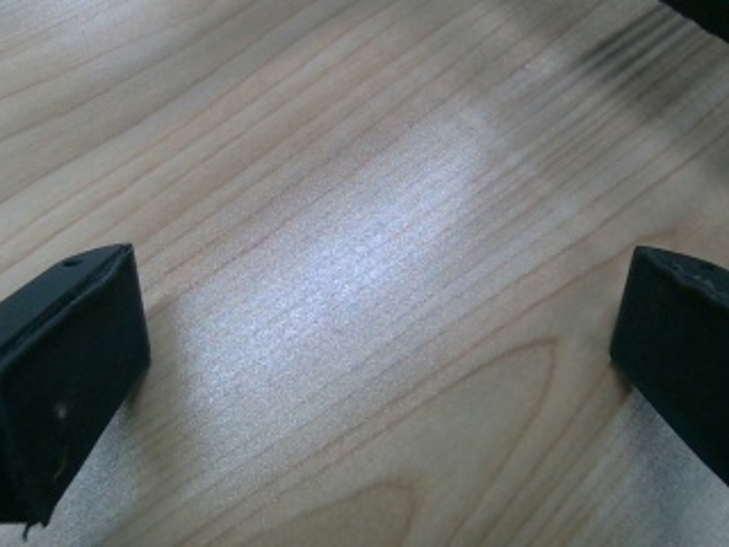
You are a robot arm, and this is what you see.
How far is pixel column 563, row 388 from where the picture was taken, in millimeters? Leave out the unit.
101
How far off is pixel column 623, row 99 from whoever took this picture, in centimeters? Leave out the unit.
13.1
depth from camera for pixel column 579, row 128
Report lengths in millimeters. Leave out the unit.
126
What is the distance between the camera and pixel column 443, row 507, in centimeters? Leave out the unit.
9.1
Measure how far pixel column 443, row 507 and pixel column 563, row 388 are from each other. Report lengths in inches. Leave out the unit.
1.3
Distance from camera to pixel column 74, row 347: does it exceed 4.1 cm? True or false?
True.
